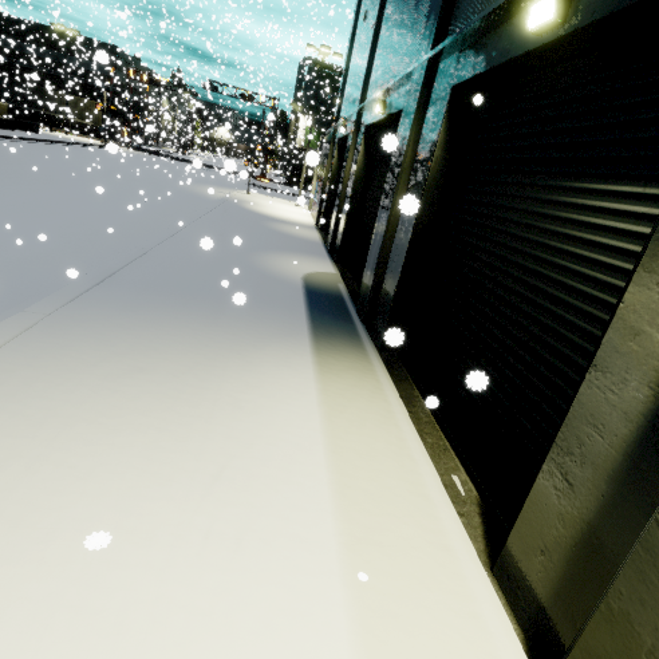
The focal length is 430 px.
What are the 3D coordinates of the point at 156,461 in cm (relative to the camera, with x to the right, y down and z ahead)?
(-156, 121, 393)

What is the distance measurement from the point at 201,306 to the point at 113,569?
5616 millimetres

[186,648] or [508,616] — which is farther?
[508,616]

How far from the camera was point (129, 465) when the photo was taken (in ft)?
12.5

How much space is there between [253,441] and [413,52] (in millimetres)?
9109

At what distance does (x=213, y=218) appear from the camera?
17956mm

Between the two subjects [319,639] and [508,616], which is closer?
[319,639]

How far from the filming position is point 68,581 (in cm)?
273

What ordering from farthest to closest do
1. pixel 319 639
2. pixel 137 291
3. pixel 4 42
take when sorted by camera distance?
pixel 4 42, pixel 137 291, pixel 319 639

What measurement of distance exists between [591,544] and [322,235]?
20.1m

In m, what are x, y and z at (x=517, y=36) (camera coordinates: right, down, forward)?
(2.13, -3.27, 4.89)

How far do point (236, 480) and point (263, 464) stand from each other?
35cm

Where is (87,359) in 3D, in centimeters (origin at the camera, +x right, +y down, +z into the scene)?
(-292, 39, 539)

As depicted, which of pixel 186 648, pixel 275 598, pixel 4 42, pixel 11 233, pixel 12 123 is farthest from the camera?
pixel 4 42

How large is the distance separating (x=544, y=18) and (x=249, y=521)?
528cm

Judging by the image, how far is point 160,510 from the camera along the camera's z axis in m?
3.39

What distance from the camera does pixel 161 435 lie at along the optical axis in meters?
4.29

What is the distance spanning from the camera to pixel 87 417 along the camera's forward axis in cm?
433

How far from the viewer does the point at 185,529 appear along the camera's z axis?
327cm

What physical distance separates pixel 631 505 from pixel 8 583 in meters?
3.80

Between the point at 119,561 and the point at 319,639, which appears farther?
the point at 119,561

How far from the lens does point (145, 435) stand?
422 cm

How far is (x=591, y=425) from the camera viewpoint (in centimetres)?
280
